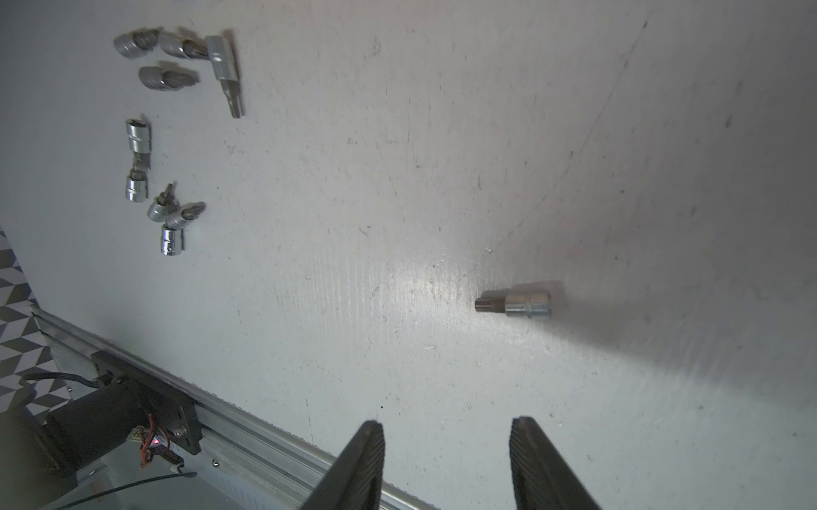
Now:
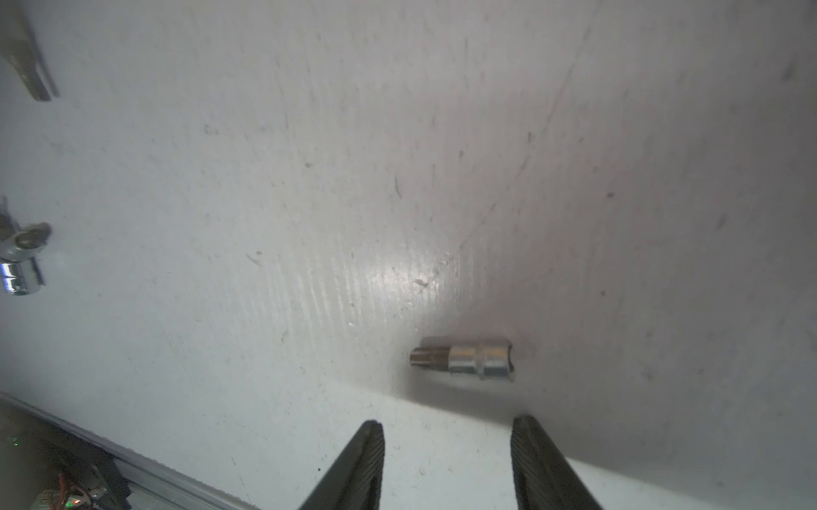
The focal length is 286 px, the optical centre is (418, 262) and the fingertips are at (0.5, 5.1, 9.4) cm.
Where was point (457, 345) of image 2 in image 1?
[511, 295]
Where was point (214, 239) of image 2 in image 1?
[336, 216]
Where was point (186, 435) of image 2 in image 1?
[269, 379]
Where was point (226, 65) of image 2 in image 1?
[373, 101]
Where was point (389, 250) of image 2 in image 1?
[467, 226]
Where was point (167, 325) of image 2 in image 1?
[279, 283]
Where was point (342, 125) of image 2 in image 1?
[446, 141]
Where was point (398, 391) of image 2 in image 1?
[460, 334]
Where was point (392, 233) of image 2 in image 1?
[471, 214]
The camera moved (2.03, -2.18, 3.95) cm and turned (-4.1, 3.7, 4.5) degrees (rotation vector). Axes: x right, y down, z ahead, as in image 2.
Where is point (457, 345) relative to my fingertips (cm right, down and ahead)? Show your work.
Match in image 1: (511, 295)
Lens distortion: small
With the camera's turn undone = (511, 295) rotated by (4.1, -3.7, -4.5) degrees = (492, 267)
Disparity in y = 267 - 345 = -78 px
Pixels from centre = 267 - 262 = 5 px
Depth = (focal length · move down - pixels from centre · move ahead) / disparity = (286 · (-2.18) - 5 · 3.95) / (-78) = (-623.48 - 19.75) / (-78) = -643.23 / (-78) = 8.2 cm
Right of the camera ≈ 1.1 cm
Down from the camera ≈ 2.2 cm
Offset = (right, down, depth) - fingertips = (1.1, 2.2, 8.2) - (0.5, 5.1, 9.4) = (0.6, -2.9, -1.2) cm
Between the fingers? no
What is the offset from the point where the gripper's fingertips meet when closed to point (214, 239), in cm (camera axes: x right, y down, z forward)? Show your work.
Match in image 1: (336, 216)
Lens distortion: small
With the camera's turn undone = (336, 216) rotated by (4.1, -3.7, -4.5) degrees = (310, 201)
Disparity in x = 310 - 214 = 96 px
Pixels from centre = 310 - 418 = -108 px
Depth = (focal length · move right - pixels from centre · move ahead) / disparity = (286 · 2.03 - (-108) · 3.95) / 96 = (580.58 - (-426.6)) / 96 = 1007.18 / 96 = 10.5 cm
Right of the camera = (x - centre x) · depth / focal length = (214 - 418) · 10.5 / 286 = -7.5 cm
Down from the camera = (y - centre y) · depth / focal length = (239 - 262) · 10.5 / 286 = -0.8 cm
Offset = (right, down, depth) - fingertips = (-7.5, -0.8, 10.5) - (0.5, 5.1, 9.4) = (-8.0, -5.9, 1.1) cm
Between the fingers? no
